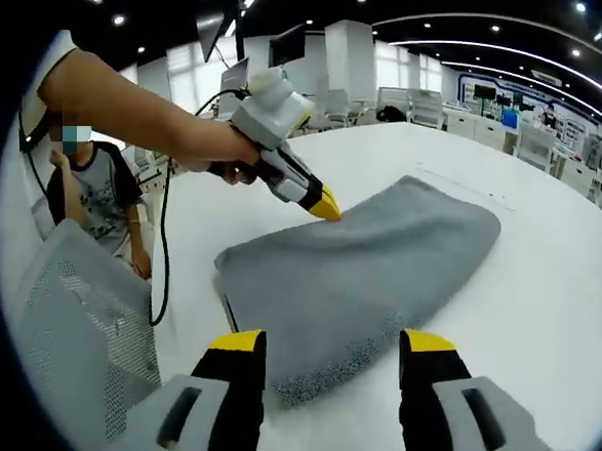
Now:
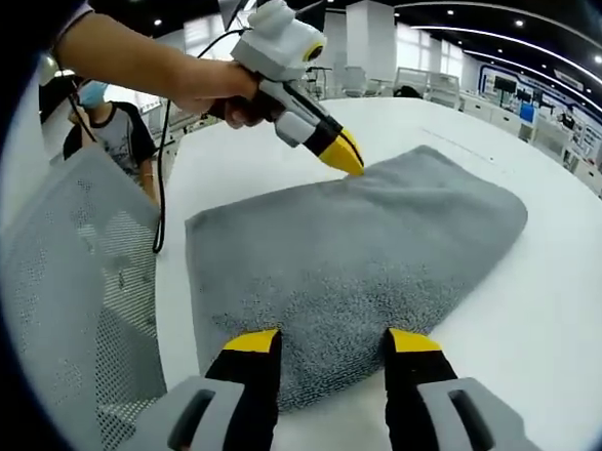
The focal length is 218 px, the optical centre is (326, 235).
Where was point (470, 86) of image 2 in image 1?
[450, 97]
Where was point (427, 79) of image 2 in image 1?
[408, 96]
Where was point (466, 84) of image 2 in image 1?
[446, 96]
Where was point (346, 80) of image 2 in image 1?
[328, 104]
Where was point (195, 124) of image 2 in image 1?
hidden
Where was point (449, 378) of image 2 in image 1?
on the gripper
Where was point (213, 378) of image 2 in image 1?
on the gripper
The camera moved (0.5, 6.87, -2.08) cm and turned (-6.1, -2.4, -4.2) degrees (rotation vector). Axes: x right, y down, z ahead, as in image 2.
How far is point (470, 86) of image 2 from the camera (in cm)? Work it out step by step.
Match in image 1: (450, 97)
Lens distortion: too large to triangulate
Depth by eye ~ 426.7 cm
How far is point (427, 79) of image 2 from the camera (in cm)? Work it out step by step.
Match in image 1: (408, 96)
Lens distortion: too large to triangulate
Depth by eye ~ 207.1 cm
